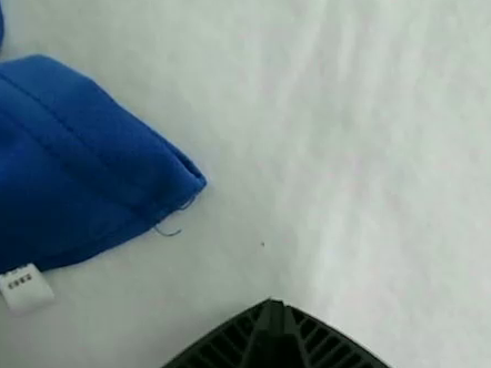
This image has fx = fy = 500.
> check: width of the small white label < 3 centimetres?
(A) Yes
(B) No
(A)
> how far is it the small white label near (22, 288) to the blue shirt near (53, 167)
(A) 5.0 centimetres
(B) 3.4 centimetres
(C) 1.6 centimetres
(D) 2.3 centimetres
(A)
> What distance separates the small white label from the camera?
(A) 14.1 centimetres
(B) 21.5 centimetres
(A)
